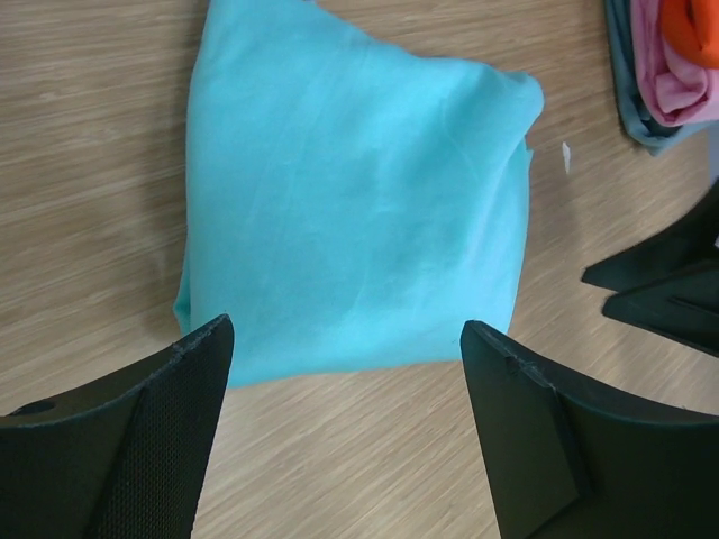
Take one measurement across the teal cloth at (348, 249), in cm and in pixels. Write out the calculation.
True span: about 18.4 cm
Endpoints: (334, 370), (373, 40)
Span in pixels = sqrt((373 - 334)^2 + (370 - 40)^2) = 332 px
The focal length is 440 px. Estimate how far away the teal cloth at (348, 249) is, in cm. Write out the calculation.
Depth = focal length * true span / span in pixels = 440 * 18.4 / 332 = 24.4 cm
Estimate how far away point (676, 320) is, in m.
0.273
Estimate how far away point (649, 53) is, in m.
0.395
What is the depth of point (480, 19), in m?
0.325
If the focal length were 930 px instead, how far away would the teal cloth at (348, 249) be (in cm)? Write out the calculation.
Depth = focal length * true span / span in pixels = 930 * 18.4 / 332 = 51.5 cm
